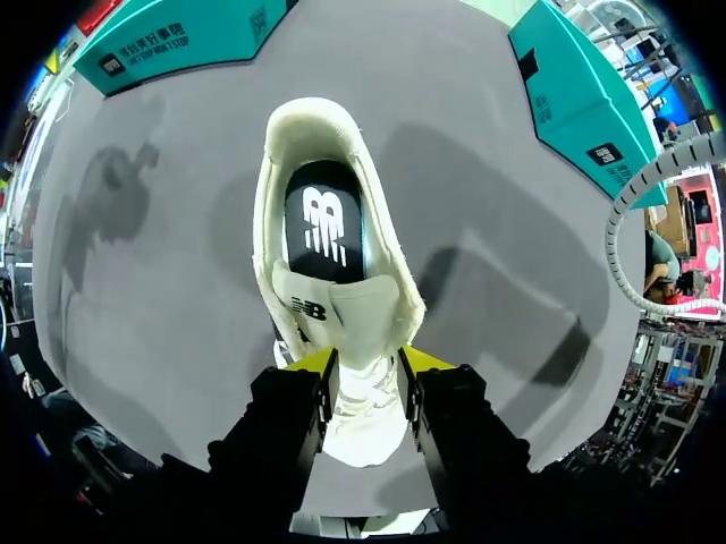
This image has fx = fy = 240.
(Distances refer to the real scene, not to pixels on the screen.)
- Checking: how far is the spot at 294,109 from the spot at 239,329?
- About 7.6 in, straight-line.
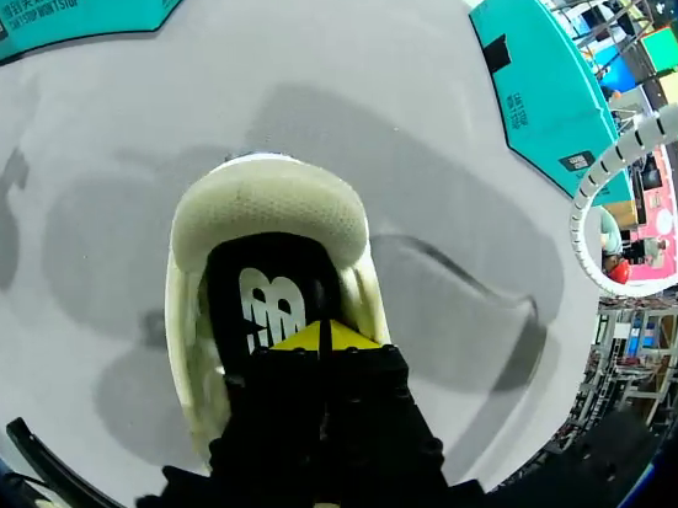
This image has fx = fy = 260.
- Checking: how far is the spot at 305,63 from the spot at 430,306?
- About 8.8 in, straight-line.
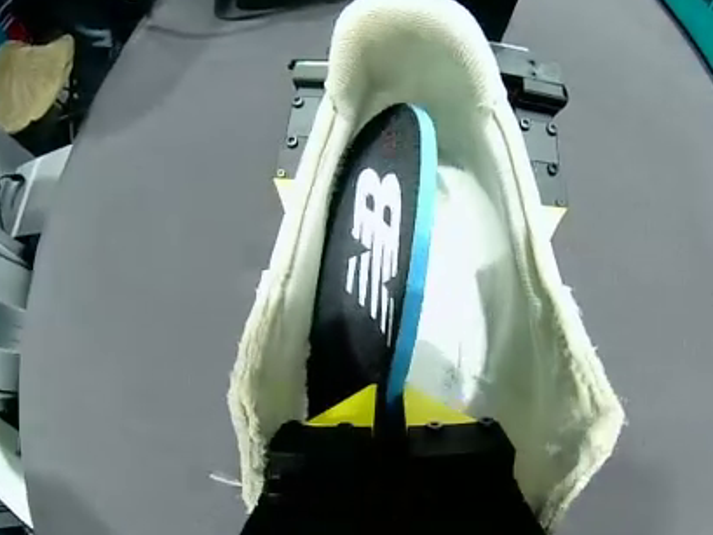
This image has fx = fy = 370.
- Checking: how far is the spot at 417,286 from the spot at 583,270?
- About 4.8 in, straight-line.
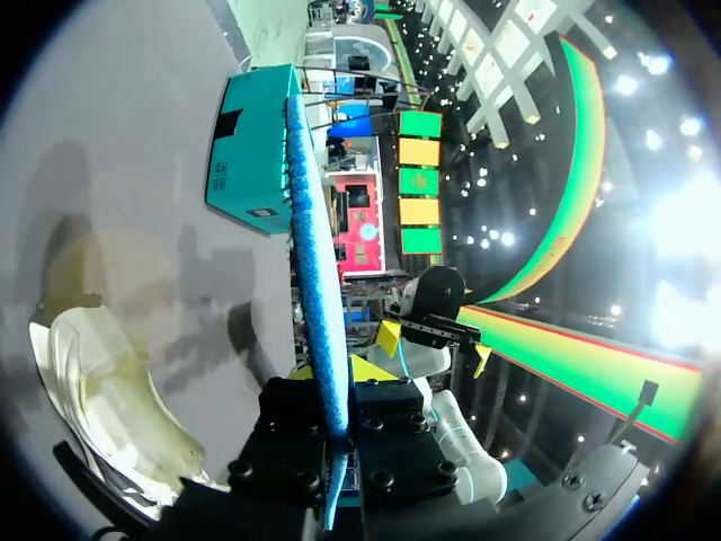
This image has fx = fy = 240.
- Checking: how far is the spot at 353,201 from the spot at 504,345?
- About 209.9 in, straight-line.
